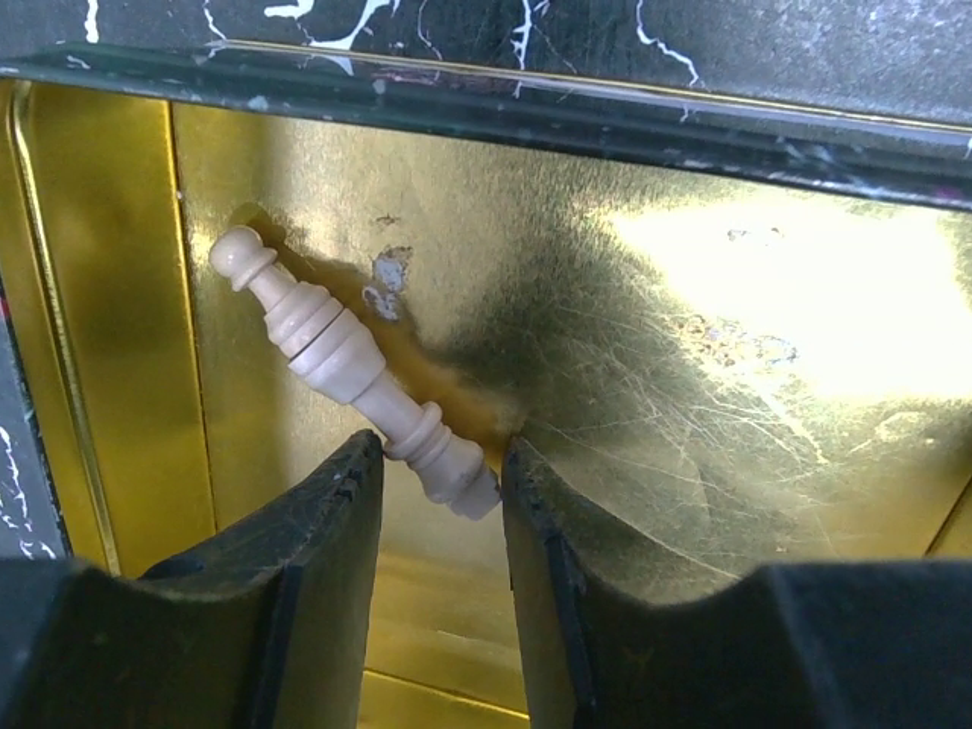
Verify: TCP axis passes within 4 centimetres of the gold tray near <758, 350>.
no
